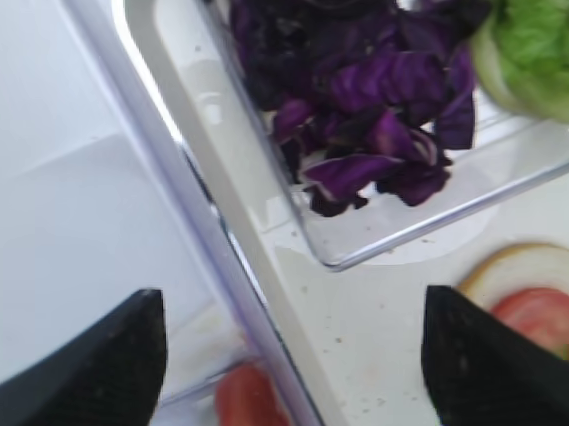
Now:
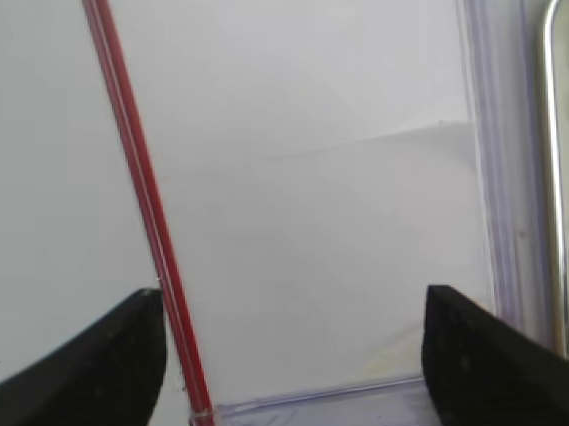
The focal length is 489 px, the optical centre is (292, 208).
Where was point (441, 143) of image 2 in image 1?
[102, 158]
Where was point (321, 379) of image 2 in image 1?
hidden
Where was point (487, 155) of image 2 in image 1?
[154, 159]
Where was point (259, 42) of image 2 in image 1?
out of view
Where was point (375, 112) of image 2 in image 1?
[19, 142]
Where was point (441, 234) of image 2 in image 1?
[140, 247]
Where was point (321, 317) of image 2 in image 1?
hidden
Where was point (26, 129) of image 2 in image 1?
out of view
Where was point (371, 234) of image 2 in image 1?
[67, 266]
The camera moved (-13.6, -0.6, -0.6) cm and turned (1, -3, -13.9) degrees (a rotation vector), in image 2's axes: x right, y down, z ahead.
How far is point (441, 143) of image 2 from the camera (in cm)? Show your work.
Same point in image 1: (102, 158)
Lens distortion: small
Corrected for the turn = (102, 158) rotated by (-1, 3, 13.9) degrees = (147, 127)
Parallax in x = 147 − 441 = -294 px
Pixels from centre = 147 − 292 = -145 px
Depth = (focal length × move right − pixels from centre × move ahead) ÷ parallax = (489 × (-13.6) − (-145) × (-0.6)) ÷ (-294) = (-6650.4 − 87) ÷ (-294) = -6737.4 ÷ (-294) = 22.9 cm
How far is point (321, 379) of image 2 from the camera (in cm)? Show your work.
Same point in image 1: hidden, so can't triangulate
Depth ≈ 26.1 cm
